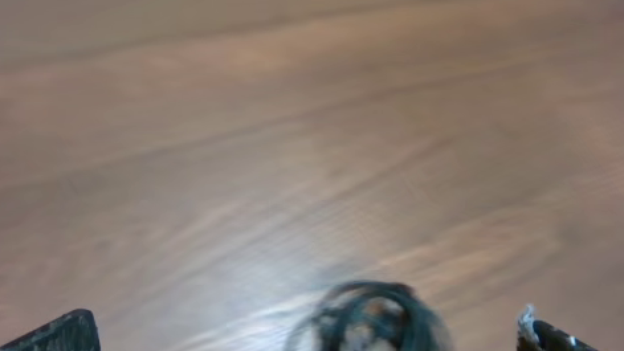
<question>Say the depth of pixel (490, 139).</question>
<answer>The camera is 59.9 centimeters from pixel (490, 139).</answer>
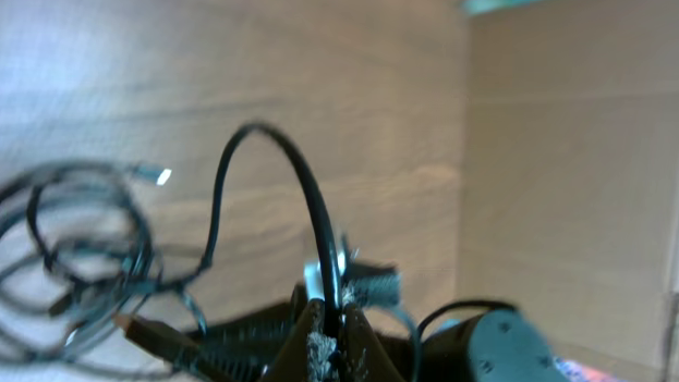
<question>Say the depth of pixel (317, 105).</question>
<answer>The camera is 51.7 centimeters from pixel (317, 105).</answer>
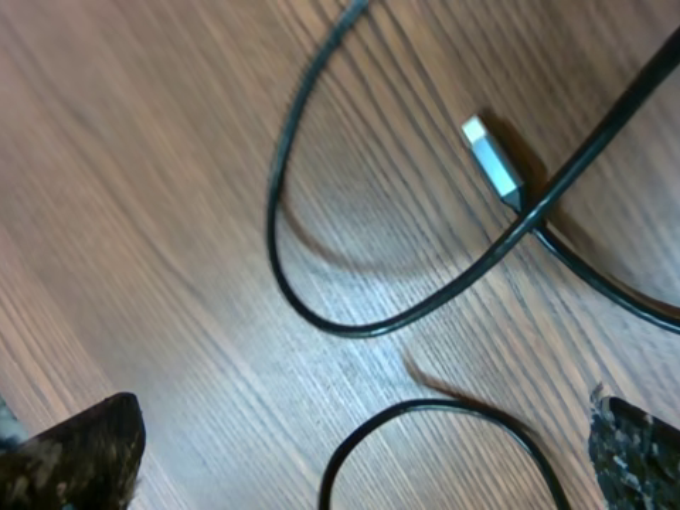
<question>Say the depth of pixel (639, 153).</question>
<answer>The camera is 13.6 centimeters from pixel (639, 153).</answer>
